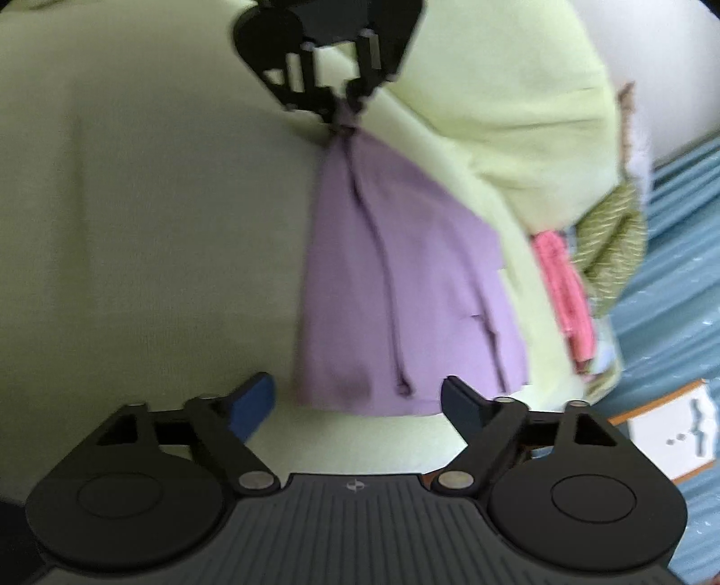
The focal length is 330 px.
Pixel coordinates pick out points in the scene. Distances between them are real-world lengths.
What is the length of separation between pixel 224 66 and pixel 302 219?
0.621 feet

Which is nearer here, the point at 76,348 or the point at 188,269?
the point at 76,348

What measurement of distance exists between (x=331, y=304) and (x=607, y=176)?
0.865m

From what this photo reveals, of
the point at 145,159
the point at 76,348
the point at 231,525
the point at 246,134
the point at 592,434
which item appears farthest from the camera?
the point at 246,134

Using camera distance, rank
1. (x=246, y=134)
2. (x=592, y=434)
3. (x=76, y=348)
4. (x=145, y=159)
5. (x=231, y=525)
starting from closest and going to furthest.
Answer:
1. (x=231, y=525)
2. (x=592, y=434)
3. (x=76, y=348)
4. (x=145, y=159)
5. (x=246, y=134)

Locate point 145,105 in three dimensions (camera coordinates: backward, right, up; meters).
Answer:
(-0.164, -0.153, 0.142)

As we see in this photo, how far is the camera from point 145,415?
0.074 m

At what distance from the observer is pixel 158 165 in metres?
0.164

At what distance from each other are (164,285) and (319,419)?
0.114 meters

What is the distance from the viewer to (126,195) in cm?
14.3

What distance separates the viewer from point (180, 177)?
0.570 ft

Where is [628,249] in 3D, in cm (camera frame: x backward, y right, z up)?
(-80.9, 85.0, 19.1)

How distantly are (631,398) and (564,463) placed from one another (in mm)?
1655

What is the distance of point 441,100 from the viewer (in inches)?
18.14

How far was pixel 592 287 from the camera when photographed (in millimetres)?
892

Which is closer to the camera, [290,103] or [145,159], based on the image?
[145,159]

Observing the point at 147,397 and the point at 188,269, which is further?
the point at 188,269

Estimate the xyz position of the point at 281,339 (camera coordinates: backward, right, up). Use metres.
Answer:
(-0.190, -0.048, -0.017)

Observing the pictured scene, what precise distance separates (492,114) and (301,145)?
0.418 metres

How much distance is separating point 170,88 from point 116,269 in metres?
0.164

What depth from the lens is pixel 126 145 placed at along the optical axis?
14.9 cm

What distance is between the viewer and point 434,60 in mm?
385

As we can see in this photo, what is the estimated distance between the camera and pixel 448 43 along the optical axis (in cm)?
35.6
